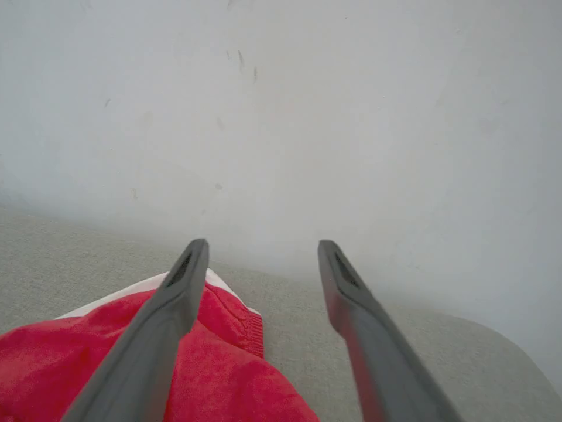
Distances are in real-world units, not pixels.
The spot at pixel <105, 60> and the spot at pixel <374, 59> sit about 0.296 m from each other.
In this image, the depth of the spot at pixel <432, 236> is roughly 0.405 m.
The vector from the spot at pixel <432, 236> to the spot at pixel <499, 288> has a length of 0.149 m.
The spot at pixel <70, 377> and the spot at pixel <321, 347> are 0.203 m apart.
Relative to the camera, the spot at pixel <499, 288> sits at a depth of 0.443 m.
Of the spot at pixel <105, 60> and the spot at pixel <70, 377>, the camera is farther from the spot at pixel <105, 60>.
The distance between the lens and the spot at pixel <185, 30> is 0.290 m.
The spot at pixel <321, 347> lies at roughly 0.278 m from the camera.
